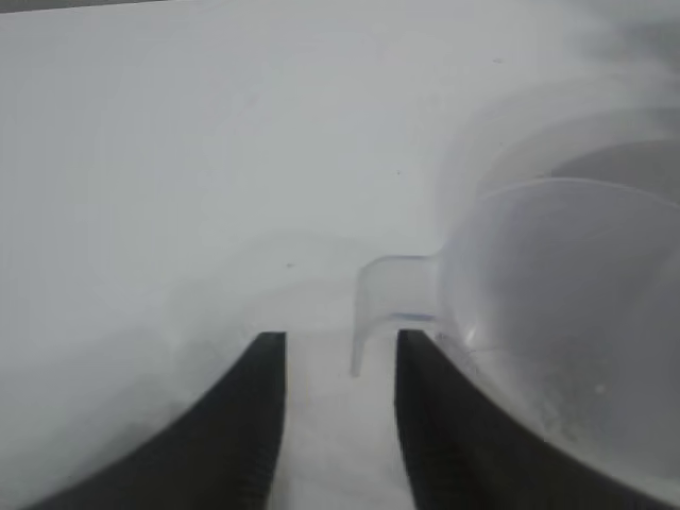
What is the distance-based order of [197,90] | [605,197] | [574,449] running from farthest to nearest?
[197,90] → [605,197] → [574,449]

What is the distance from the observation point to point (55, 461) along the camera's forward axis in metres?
0.17

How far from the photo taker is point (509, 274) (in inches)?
8.22

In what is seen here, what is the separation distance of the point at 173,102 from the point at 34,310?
0.13 metres

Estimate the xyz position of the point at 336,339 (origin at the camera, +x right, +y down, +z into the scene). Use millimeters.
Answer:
(-4, 32, 183)

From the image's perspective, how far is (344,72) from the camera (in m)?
0.30

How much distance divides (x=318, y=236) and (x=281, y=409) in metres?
0.11

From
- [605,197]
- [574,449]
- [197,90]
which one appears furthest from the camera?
[197,90]

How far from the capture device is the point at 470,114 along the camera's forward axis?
27.7 cm

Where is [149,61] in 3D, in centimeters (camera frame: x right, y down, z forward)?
(-11.2, -10.3, 31.5)

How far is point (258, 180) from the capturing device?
23.8cm

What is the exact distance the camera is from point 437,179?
243mm

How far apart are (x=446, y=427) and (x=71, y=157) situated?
236 mm

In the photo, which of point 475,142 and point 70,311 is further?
point 475,142

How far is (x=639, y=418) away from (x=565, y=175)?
111mm

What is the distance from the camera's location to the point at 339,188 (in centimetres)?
23.5

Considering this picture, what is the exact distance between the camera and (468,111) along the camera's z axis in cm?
27.9

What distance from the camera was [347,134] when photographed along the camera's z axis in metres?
0.26

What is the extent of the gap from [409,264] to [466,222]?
0.03 m

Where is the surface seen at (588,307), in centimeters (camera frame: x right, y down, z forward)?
(8.8, 2.4, 20.2)

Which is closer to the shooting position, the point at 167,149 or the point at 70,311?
the point at 70,311

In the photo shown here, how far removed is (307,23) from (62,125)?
15.7 cm
